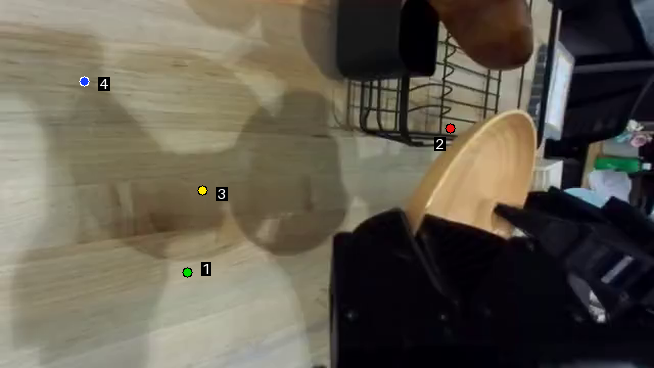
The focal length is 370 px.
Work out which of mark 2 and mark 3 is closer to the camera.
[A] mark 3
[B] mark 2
A
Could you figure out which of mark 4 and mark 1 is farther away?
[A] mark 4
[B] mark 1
B
